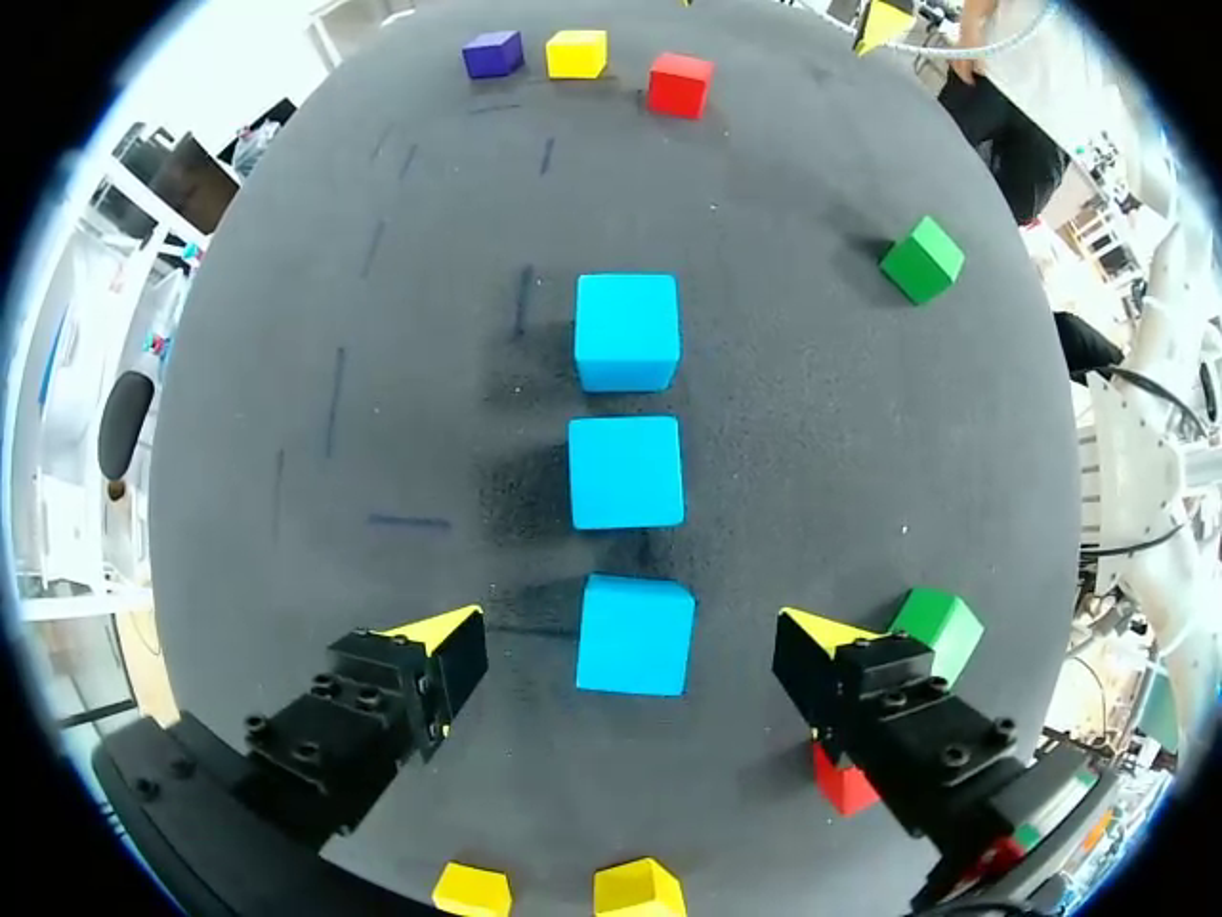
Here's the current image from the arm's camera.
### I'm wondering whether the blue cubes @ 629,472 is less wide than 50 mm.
yes

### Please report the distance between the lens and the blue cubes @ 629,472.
107 mm

